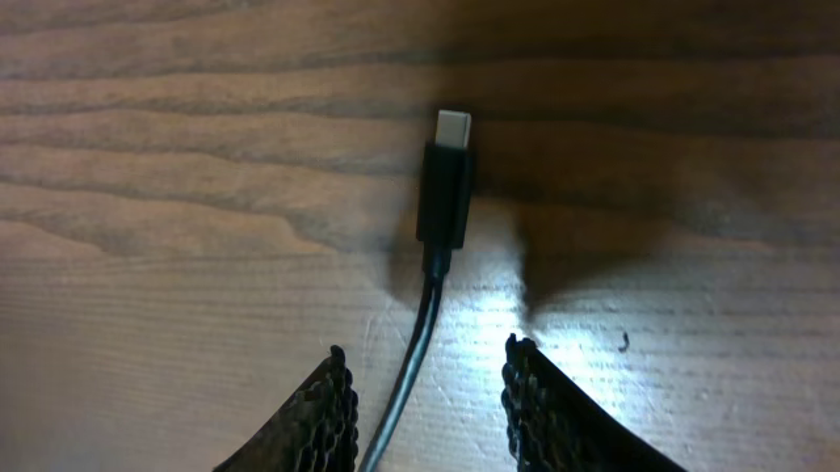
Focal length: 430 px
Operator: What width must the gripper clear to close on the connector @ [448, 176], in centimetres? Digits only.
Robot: 1.1
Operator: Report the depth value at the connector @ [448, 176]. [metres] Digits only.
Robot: 0.091
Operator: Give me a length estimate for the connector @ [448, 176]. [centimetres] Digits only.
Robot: 3.8
